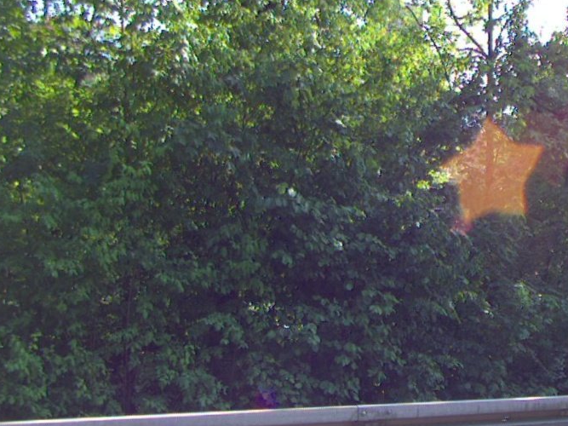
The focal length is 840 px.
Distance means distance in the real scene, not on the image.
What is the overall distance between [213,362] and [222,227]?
1495 millimetres

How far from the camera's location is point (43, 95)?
11162mm

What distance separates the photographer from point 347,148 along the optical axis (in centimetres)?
952

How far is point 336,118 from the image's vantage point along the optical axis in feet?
31.2

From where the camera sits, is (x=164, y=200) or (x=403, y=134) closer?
(x=164, y=200)

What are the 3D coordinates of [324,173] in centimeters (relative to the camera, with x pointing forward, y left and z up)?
(1003, -49, 45)

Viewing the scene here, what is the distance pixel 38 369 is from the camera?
8299 millimetres

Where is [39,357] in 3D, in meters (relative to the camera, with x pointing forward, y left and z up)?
(8.13, 2.31, -1.33)

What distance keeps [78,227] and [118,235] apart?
1.39 ft

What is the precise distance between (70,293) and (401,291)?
4.75 m

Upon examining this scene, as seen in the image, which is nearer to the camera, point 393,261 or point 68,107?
point 68,107

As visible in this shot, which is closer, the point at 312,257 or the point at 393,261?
the point at 312,257

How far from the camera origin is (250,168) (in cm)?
969

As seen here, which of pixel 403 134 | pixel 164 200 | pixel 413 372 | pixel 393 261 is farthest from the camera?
pixel 413 372

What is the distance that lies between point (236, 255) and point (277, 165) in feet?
5.60

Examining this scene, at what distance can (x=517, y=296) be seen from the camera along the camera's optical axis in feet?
36.4

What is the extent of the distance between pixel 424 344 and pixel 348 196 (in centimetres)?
286

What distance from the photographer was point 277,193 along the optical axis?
9.47 meters

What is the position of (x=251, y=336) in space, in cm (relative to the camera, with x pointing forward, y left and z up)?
(931, 35, -131)

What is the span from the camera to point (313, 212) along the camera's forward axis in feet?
31.7

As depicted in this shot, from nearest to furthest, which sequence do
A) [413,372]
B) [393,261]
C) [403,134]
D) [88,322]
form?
[88,322] < [403,134] < [393,261] < [413,372]

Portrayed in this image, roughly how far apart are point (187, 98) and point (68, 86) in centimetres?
128

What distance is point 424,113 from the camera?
402 inches
